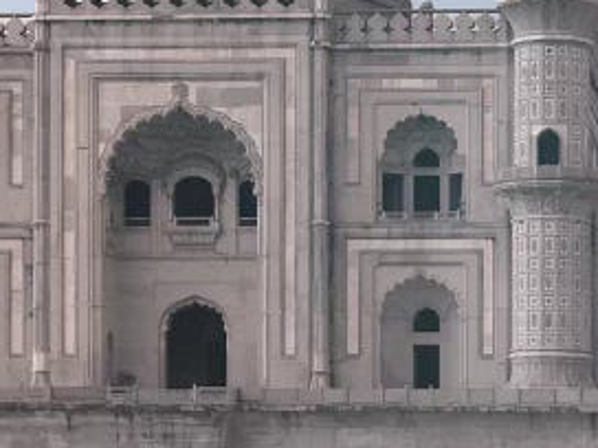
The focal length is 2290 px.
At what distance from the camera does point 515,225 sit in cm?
5316

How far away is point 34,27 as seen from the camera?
5632 cm

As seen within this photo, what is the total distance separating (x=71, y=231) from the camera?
55.0 metres

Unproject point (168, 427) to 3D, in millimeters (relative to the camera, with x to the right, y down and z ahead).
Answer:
(-2831, 4427, 50532)

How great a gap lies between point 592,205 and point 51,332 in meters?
13.0

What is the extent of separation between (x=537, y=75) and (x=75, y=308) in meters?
12.1

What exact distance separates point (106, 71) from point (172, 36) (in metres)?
1.78

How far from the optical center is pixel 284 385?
53.3 metres

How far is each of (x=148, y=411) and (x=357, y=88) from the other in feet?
32.2

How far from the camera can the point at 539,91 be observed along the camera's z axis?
174ft

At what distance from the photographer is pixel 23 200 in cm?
5616

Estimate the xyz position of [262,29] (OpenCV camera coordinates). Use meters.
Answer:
(-0.87, -4.67, 55.16)

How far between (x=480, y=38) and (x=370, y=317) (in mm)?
7179

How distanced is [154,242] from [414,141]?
6859mm

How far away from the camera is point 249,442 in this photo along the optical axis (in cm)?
5117

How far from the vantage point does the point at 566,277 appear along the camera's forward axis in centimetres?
5229

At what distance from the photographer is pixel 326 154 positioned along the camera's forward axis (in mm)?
54705

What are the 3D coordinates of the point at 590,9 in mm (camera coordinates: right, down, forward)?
(6780, -5001, 53006)
